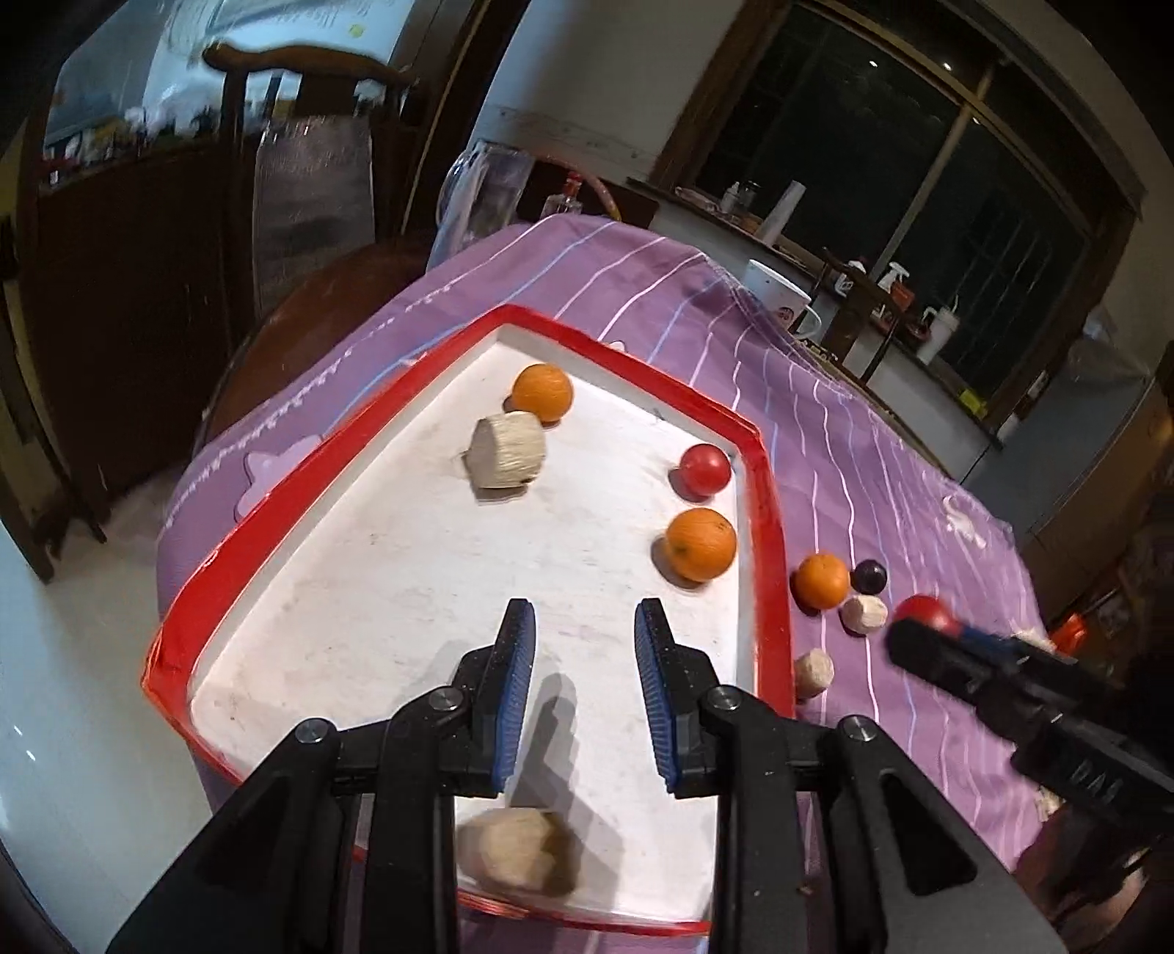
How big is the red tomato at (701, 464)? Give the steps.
Physical size ≈ 3.0 cm
Endpoints: (692, 447), (717, 492)
Size in pixels = sqrt((717 - 692)^2 + (492 - 447)^2) = 51 px
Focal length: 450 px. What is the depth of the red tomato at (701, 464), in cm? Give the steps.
Distance from the camera = focal length * physical size / size in pixels = 450 * 3.0 / 51 = 26.5 cm
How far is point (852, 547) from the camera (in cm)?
30.9
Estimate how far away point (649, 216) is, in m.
1.453
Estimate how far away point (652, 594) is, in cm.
20.4
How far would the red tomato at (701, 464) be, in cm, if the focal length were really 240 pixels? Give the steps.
Distance from the camera = focal length * physical size / size in pixels = 240 * 3.0 / 51 = 14.1 cm
